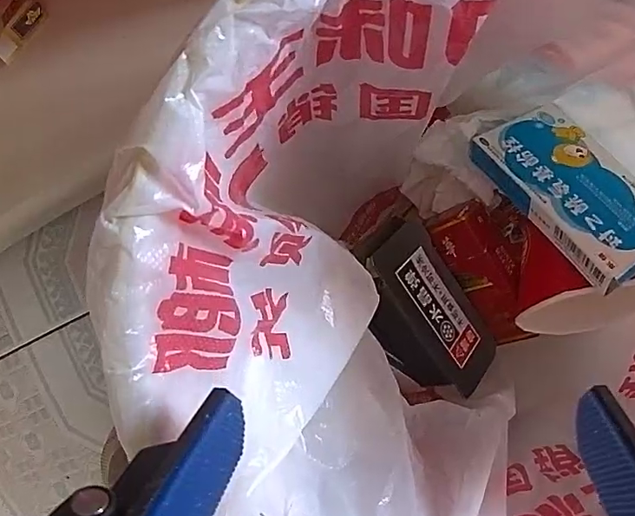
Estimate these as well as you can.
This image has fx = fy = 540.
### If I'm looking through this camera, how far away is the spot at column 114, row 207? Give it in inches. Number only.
4.5

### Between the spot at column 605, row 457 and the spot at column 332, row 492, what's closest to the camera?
spot at column 605, row 457

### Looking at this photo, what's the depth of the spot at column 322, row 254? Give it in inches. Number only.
7.5

